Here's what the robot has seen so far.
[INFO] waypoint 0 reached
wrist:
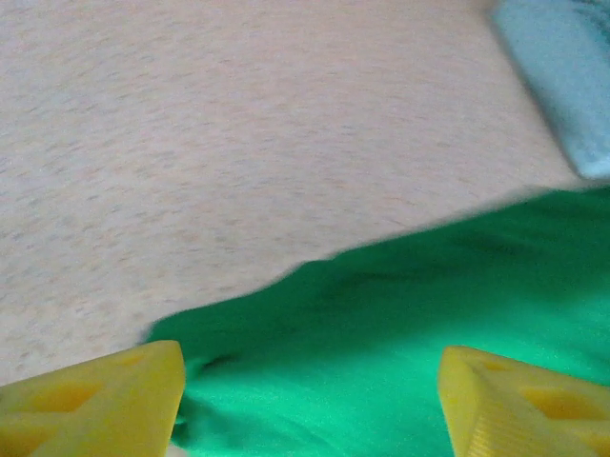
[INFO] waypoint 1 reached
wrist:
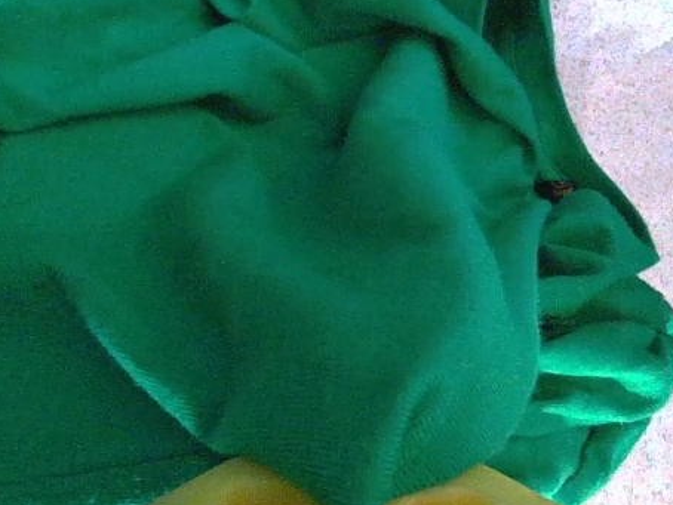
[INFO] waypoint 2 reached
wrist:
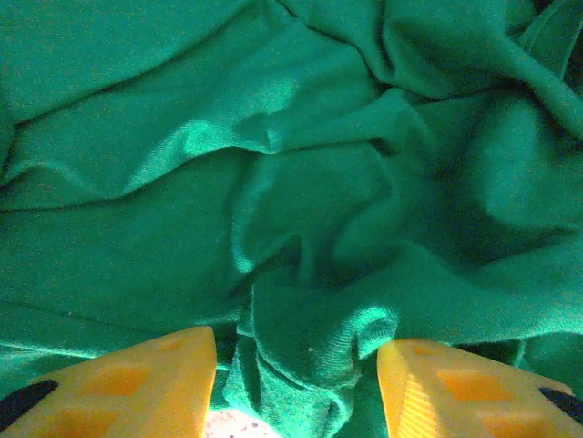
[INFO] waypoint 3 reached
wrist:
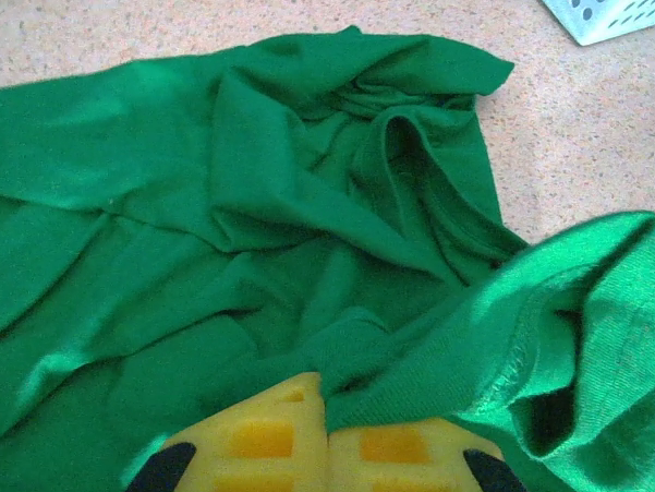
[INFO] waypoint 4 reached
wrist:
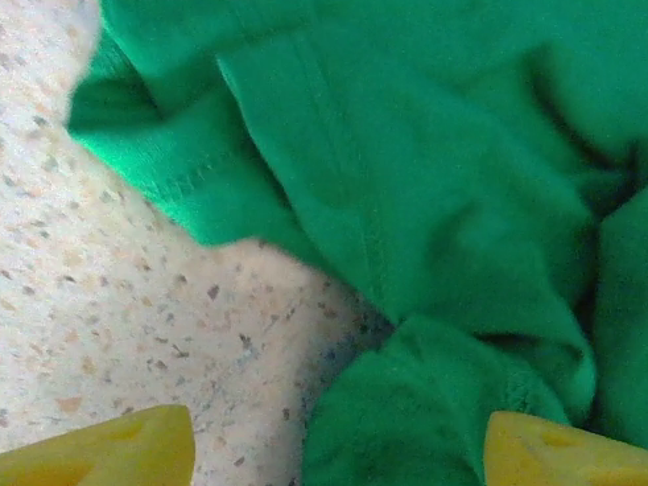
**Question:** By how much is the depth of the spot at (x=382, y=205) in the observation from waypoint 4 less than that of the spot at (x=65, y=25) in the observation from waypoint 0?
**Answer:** 0.202 m

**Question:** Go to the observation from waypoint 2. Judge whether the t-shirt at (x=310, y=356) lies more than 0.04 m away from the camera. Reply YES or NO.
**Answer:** YES

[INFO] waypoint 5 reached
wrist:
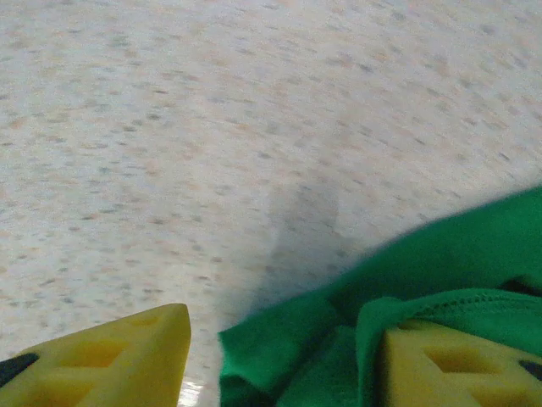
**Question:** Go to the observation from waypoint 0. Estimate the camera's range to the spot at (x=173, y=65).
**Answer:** 0.336 m

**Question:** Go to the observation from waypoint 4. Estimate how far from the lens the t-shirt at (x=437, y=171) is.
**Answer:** 0.127 m

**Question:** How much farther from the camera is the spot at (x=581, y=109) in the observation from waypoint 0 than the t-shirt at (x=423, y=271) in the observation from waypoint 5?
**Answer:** 0.286 m

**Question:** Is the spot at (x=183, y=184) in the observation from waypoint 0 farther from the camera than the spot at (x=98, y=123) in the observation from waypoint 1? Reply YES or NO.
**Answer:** YES

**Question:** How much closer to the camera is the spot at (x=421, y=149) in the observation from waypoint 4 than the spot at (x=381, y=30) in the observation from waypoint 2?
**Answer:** 0.042 m

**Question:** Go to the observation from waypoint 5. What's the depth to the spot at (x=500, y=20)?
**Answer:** 0.134 m

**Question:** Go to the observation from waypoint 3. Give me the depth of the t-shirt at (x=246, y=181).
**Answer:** 0.214 m

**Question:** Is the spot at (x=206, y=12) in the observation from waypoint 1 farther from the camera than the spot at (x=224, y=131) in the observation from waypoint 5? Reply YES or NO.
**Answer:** YES

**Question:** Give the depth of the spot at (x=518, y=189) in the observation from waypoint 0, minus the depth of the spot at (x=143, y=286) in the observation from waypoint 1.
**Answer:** 0.264 m

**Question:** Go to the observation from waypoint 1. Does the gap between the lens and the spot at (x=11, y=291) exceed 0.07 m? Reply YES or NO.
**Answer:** YES

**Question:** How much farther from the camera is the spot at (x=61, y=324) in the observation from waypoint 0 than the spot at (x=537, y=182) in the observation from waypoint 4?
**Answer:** 0.097 m

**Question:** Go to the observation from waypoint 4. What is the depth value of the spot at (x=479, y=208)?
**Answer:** 0.130 m

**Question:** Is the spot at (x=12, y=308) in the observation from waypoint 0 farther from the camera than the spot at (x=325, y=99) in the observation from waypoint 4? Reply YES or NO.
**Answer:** YES

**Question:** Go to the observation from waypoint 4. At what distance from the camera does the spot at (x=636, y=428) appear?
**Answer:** 0.118 m

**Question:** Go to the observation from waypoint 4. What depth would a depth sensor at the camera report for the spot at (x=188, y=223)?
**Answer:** 0.117 m

